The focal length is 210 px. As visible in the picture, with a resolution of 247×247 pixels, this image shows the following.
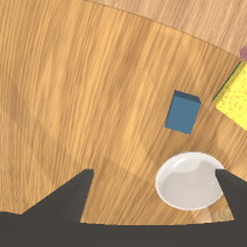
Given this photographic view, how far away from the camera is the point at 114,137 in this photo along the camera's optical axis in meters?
0.288

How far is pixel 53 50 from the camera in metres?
0.264

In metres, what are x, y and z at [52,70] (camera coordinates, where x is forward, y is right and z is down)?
(0.275, -0.097, -0.071)

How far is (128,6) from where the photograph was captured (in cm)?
96.7

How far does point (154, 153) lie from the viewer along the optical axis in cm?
28.2

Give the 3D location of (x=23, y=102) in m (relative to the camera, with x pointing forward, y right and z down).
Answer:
(0.305, -0.155, -0.033)

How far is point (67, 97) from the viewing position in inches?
11.17

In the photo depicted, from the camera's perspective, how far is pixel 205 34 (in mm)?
928

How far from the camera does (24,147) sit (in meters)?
0.338

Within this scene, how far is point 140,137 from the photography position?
0.914ft

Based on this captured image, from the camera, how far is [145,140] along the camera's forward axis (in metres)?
0.279
